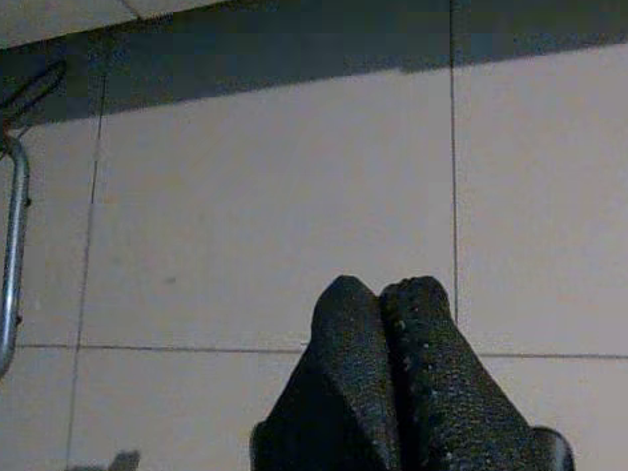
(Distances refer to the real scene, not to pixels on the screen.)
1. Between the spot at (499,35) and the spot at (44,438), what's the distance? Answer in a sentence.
distance from the spot at (499,35) to the spot at (44,438) is roughly 83.7 cm
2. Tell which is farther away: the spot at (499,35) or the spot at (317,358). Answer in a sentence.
As for the spot at (499,35) and the spot at (317,358), the farther away is the spot at (499,35).
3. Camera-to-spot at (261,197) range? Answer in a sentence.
The distance from the camera to the spot at (261,197) is 74.6 cm.
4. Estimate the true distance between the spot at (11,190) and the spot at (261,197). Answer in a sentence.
The actual distance between the spot at (11,190) and the spot at (261,197) is close to 46.9 cm.
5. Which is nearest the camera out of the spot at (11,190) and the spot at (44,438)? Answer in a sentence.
In the comparison between the spot at (11,190) and the spot at (44,438), the closer to the camera is the spot at (44,438).
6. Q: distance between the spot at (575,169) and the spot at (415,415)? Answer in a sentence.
Measured in 3D, the distance from the spot at (575,169) to the spot at (415,415) is 61.6 cm.
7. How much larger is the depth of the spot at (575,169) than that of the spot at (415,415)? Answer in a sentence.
The depth of the spot at (575,169) minus the depth of the spot at (415,415) comes out to 53.7 cm.
